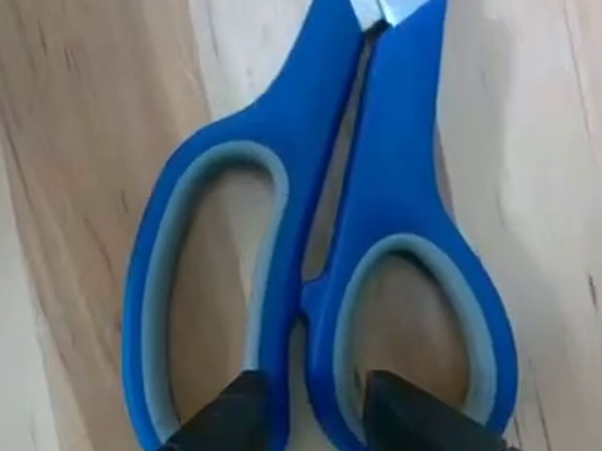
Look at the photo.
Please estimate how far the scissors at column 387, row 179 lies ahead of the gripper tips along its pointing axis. Approximately 1.5 cm.
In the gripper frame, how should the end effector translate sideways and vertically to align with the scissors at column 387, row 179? Right: 1.1 cm / up: 3.8 cm.
